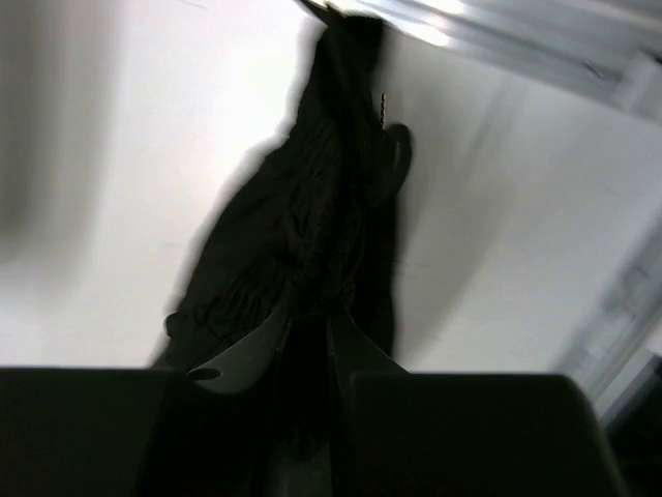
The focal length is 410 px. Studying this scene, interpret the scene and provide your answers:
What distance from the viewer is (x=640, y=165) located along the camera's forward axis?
0.235 meters

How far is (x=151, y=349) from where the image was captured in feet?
1.198

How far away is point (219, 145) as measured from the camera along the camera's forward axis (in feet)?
0.933

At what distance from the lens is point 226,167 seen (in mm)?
289

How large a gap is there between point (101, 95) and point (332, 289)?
0.259 metres

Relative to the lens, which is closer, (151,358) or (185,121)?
(185,121)

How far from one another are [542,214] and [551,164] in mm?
32

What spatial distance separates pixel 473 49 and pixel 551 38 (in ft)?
0.140

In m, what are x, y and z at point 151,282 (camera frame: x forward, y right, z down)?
(0.338, -0.151, 0.023)

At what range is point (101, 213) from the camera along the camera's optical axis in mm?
325

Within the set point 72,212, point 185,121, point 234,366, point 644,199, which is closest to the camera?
point 234,366

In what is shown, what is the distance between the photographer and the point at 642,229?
0.805ft

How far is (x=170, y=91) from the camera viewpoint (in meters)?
0.279

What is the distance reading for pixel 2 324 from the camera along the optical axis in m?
0.401

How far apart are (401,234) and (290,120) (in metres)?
0.107

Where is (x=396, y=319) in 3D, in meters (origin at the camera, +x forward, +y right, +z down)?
(0.302, 0.049, 0.048)

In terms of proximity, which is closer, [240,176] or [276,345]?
[276,345]
